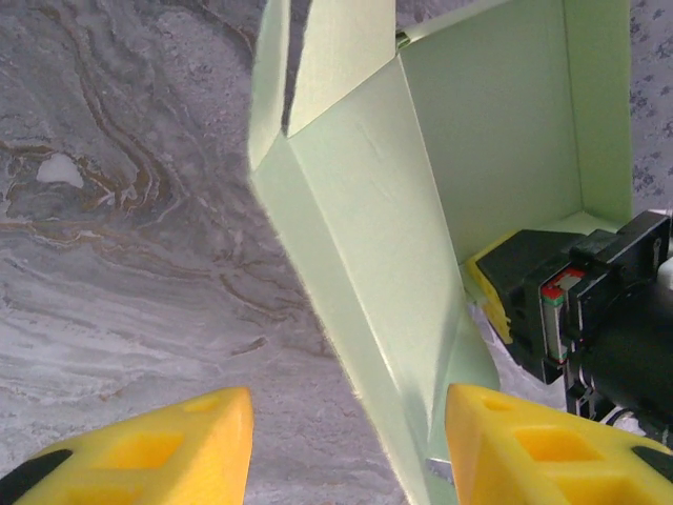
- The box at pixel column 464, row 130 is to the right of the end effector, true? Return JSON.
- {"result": true}
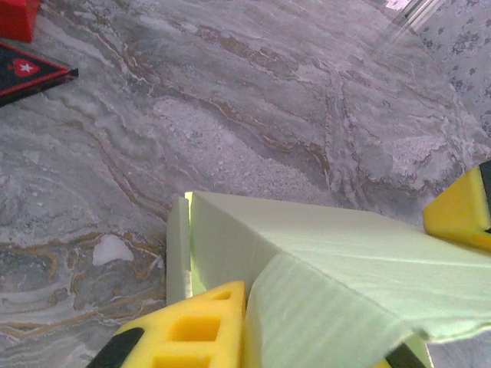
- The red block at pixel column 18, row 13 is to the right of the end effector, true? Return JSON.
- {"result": false}
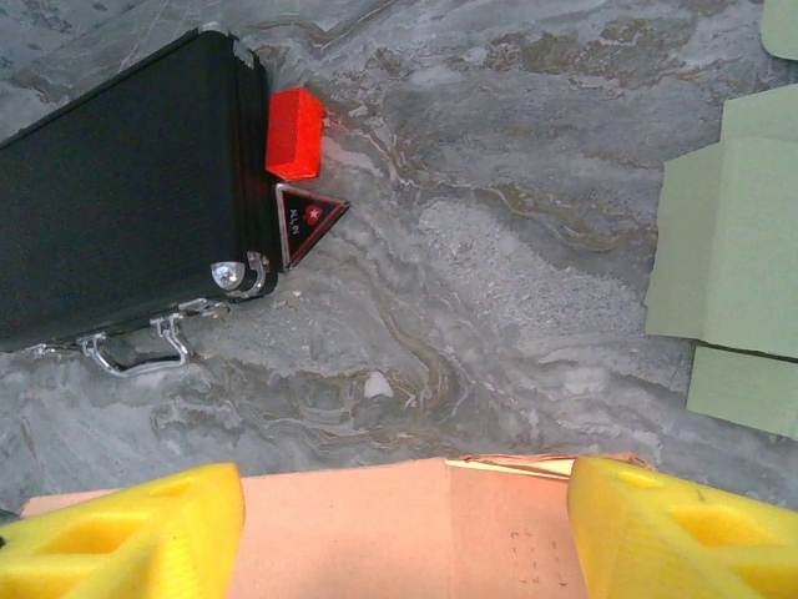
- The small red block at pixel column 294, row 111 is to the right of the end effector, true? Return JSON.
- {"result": false}
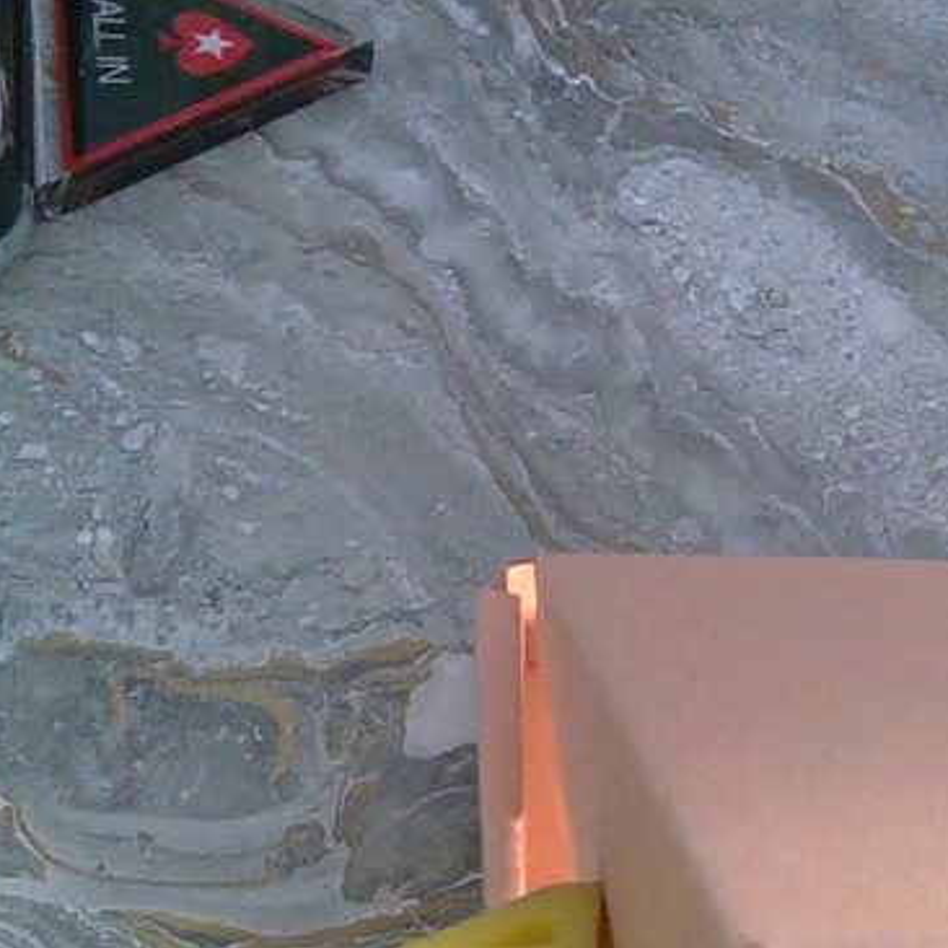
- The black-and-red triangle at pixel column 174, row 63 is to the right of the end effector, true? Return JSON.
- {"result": false}
